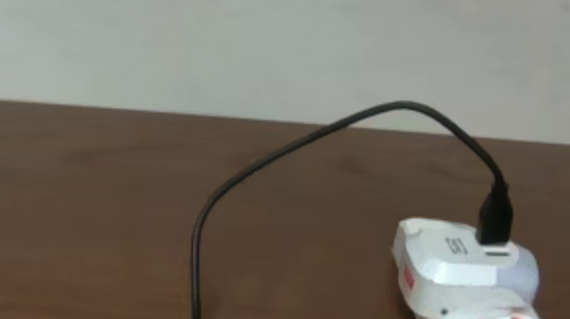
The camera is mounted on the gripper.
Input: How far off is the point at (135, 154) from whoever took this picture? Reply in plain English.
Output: In camera coordinates, the point at (135, 154) has a depth of 0.528 m.
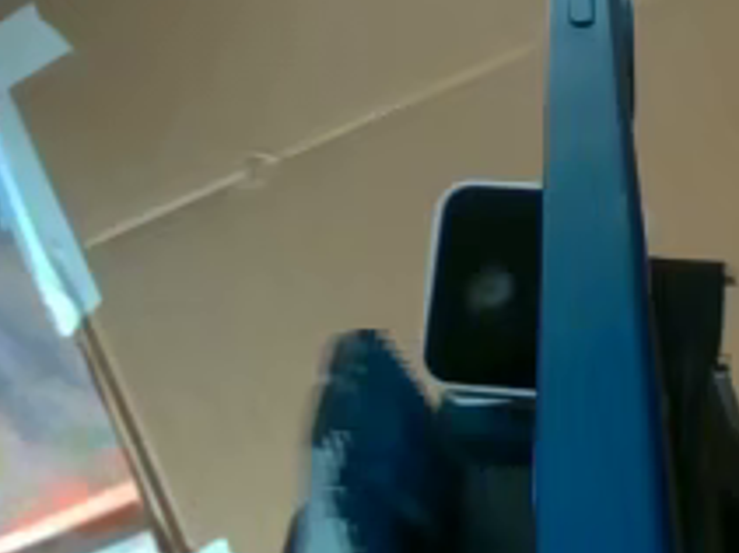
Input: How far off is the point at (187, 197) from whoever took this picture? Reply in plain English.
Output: In camera coordinates, the point at (187, 197) has a depth of 0.925 m.
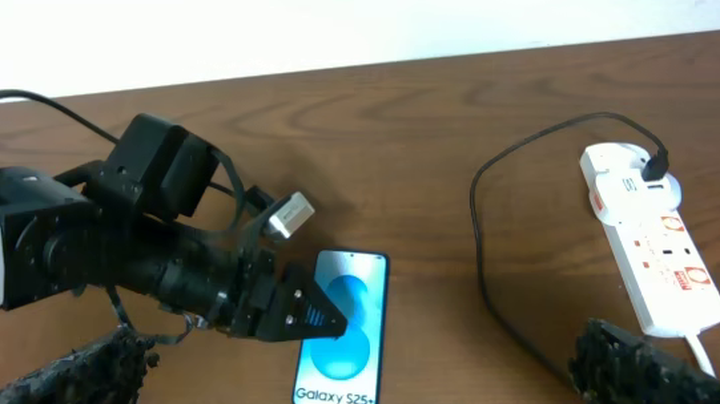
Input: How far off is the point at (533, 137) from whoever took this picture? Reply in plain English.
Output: In camera coordinates, the point at (533, 137) has a depth of 0.524 m.
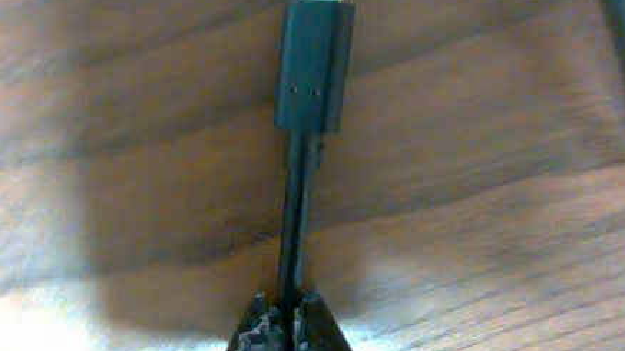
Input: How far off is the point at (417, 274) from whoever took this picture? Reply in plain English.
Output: In camera coordinates, the point at (417, 274) has a depth of 0.101 m.
